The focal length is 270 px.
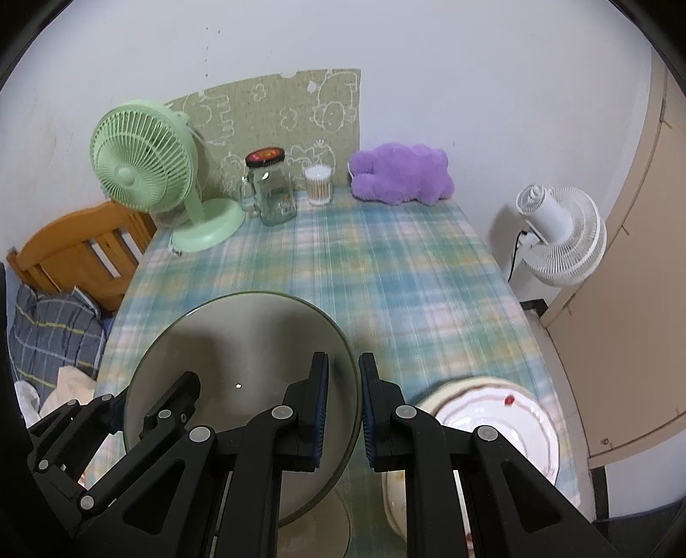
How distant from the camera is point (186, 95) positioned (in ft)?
1.24

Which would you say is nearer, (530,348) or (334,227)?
(530,348)

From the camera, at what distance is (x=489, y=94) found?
0.43 m

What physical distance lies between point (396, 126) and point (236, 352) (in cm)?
55.0

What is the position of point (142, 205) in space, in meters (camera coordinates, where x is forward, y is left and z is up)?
(0.341, 0.335, 0.130)

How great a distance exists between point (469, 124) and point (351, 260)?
44.4 cm

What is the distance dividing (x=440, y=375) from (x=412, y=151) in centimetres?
43.7

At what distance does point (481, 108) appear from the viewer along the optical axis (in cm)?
46.4

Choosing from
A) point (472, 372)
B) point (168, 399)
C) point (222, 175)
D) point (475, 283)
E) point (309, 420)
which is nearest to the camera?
point (309, 420)

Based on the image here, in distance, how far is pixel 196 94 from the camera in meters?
0.39

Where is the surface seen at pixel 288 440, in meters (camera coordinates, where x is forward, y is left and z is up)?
(0.068, 0.017, -0.048)

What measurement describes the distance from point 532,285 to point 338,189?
40.96 inches

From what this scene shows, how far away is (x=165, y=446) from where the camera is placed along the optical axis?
0.07 metres

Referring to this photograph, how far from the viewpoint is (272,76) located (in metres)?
0.40

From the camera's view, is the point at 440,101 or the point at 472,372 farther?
the point at 440,101

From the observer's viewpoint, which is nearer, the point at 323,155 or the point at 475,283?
the point at 475,283

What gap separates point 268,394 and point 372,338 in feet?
0.66

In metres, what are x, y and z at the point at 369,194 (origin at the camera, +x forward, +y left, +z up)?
(0.531, -0.054, 0.176)

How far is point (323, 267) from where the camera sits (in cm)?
42.7

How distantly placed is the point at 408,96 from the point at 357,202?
10.54 inches

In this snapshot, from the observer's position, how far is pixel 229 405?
15.2cm

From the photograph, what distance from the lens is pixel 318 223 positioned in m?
0.51

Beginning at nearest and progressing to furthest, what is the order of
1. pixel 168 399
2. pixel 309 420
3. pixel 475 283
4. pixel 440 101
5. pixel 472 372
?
pixel 309 420
pixel 168 399
pixel 472 372
pixel 475 283
pixel 440 101
